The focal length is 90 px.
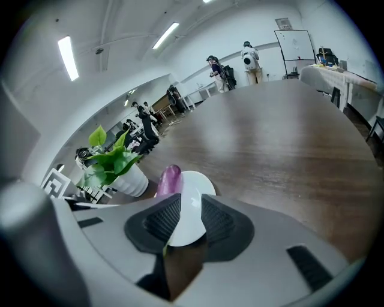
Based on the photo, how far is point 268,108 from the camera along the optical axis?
0.793 ft

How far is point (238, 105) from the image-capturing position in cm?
37.4

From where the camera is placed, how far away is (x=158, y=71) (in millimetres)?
3383

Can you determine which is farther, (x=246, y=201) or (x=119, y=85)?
(x=119, y=85)

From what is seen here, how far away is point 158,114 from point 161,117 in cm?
21.5

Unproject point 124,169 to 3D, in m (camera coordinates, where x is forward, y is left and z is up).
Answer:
(0.179, 0.153, -0.041)

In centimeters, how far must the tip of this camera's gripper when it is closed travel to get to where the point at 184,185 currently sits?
9.9

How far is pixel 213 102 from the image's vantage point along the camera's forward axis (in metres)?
0.625

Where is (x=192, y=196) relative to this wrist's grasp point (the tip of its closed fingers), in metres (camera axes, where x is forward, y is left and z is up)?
(0.066, -0.009, -0.038)

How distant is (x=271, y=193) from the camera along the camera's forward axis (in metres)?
0.103

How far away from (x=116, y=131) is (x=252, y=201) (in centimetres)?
732.5

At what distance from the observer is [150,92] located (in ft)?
15.230

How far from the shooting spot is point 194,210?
0.488 feet

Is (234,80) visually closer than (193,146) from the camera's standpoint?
No

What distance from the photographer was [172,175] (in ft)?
0.582

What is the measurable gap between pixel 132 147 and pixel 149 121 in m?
1.117

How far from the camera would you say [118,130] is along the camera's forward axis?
16.847 feet

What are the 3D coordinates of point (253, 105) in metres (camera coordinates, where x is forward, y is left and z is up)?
(0.309, -0.256, 0.192)

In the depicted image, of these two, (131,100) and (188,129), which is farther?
(131,100)

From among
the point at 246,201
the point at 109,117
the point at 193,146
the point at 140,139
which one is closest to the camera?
the point at 246,201

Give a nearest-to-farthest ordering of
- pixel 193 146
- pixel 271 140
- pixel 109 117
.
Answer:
1. pixel 271 140
2. pixel 193 146
3. pixel 109 117

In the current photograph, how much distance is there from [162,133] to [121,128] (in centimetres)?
382.6

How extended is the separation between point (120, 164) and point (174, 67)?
540.0cm

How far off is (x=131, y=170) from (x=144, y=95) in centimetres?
635.8

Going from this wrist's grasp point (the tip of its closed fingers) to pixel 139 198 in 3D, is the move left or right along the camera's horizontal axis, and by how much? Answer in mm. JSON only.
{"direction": "left", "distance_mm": 158}

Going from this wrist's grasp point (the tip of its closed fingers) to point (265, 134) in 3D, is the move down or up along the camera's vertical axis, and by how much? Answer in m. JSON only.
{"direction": "up", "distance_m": 0.095}

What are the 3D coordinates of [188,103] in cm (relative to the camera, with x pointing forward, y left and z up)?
(445.4, 14.4, 250.7)
